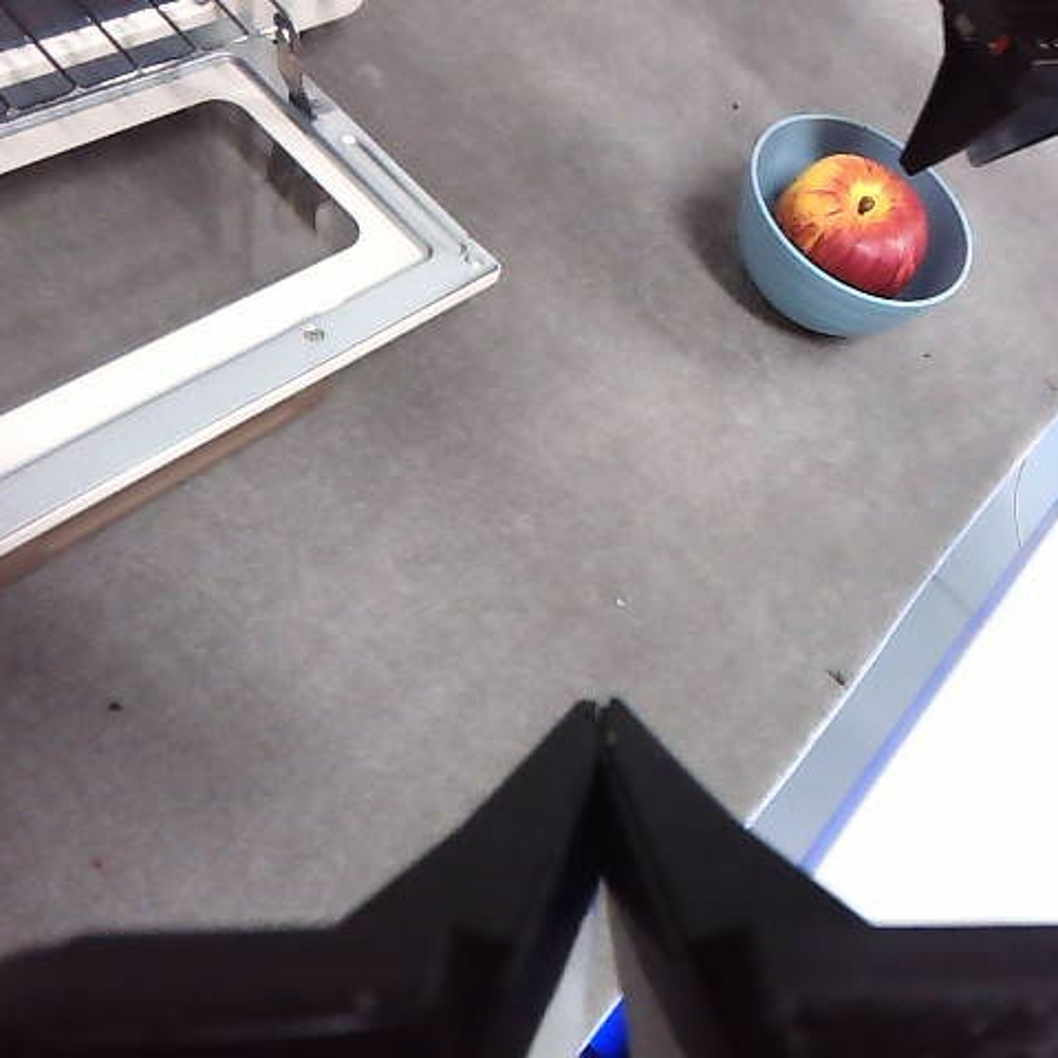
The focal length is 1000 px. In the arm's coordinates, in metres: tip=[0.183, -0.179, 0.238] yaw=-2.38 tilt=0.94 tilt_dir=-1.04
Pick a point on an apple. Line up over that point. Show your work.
Apple: at (851, 221)
Spot straight below the gripper: (389, 999)
Offset right in the picture ≈ 0.173 m
Offset up in the picture ≈ 0.326 m
Picture right, in the arm's axes = (cos(yaw), sin(yaw)) = (cos(-2.38), sin(-2.38)) = (-0.724, -0.690)
Picture up, in the arm's axes = (-sin(yaw), cos(yaw)) = (0.690, -0.724)
Move = offset right × picture right + offset up × picture up = 0.173 × (-0.724, -0.690) + 0.326 × (0.690, -0.724) = (0.100, -0.355) m
Target = tip + move = (0.183, -0.179) + (0.100, -0.355) = (0.283, -0.534) m
Length of the move = √(0.100² + (-0.355)²) = 0.369 m
Lined up before moving (within 0.02 m)? 0.369 ≥ 0.02, so no
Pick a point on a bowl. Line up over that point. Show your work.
Bowl: at (785, 263)
Spot straight below the gripper: (389, 999)
Offset right in the picture ≈ 0.143 m
Offset up in the picture ≈ 0.305 m
Picture right, in the arm's axes = (cos(yaw), sin(yaw)) = (cos(-2.38), sin(-2.38)) = (-0.724, -0.690)
Picture up, in the arm's axes = (-sin(yaw), cos(yaw)) = (0.690, -0.724)
Move = offset right × picture right + offset up × picture up = 0.143 × (-0.724, -0.690) + 0.305 × (0.690, -0.724) = (0.107, -0.319) m
Target = tip + move = (0.183, -0.179) + (0.107, -0.319) = (0.290, -0.498) m
Length of the move = √(0.107² + (-0.319)²) = 0.336 m
Lined up before moving (within 0.02 m)? 0.336 ≥ 0.02, so no
